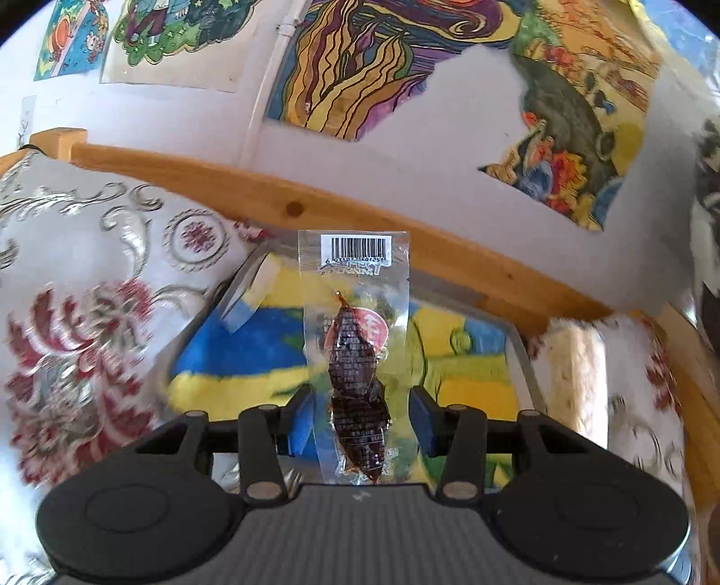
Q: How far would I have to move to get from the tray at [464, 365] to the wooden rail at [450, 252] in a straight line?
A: The straight-line distance between the tray at [464, 365] and the wooden rail at [450, 252] is 5.5 in.
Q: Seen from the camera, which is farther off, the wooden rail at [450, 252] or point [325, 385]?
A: Between the wooden rail at [450, 252] and point [325, 385], the object deeper in the scene is the wooden rail at [450, 252].
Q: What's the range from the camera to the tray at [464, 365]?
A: From the look of it, the tray at [464, 365] is 15.4 in from the camera.
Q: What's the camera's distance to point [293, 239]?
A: From the viewpoint of this photo, point [293, 239] is 15.5 in away.
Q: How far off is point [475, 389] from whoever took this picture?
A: The camera sees point [475, 389] at a depth of 14.5 in.
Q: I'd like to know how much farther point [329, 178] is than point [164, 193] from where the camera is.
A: The distance from the camera to point [329, 178] minus the distance to point [164, 193] comes out to 5.1 in.
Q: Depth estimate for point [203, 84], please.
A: The depth of point [203, 84] is 13.4 in.
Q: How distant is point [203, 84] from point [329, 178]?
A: The distance of point [329, 178] from point [203, 84] is about 9.2 in.
